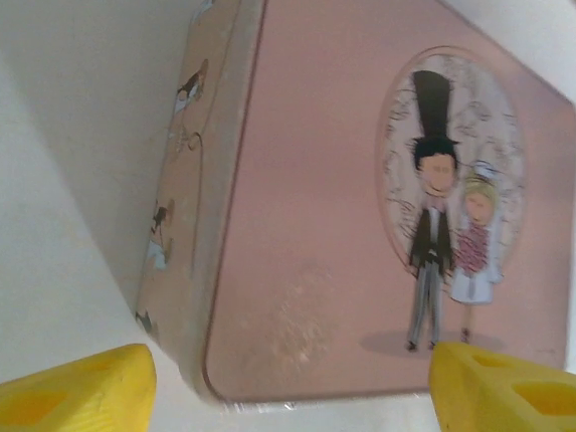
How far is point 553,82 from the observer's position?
43.4 cm

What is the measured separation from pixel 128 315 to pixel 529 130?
0.236 m

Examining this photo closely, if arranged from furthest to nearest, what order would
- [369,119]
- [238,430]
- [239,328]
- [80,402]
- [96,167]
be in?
[238,430] → [96,167] → [369,119] → [239,328] → [80,402]

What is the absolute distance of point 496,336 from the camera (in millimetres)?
205

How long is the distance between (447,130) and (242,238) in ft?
0.376

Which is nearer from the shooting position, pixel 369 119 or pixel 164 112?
pixel 369 119

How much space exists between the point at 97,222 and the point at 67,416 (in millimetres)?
133

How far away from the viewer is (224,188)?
0.121 meters

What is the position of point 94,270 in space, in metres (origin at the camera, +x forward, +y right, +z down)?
(0.179, -0.088, 0.025)

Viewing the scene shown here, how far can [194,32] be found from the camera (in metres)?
0.193

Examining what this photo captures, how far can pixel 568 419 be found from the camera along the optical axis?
0.060 m

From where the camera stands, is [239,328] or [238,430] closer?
[239,328]

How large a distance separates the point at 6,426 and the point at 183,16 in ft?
0.646

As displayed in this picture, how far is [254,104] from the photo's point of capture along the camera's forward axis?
12.5 cm

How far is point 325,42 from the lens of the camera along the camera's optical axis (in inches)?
5.55

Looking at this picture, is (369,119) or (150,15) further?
(150,15)

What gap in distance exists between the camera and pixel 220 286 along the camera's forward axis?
0.388ft

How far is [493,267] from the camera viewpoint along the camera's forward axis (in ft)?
0.665

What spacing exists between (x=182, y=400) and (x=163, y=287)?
0.079 metres

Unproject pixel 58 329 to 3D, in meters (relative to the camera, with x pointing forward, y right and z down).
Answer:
(0.171, -0.100, 0.049)

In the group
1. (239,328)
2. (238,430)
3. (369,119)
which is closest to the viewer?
(239,328)

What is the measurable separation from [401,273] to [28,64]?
0.591 feet

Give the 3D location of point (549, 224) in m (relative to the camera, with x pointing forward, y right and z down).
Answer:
(0.237, 0.157, 0.005)
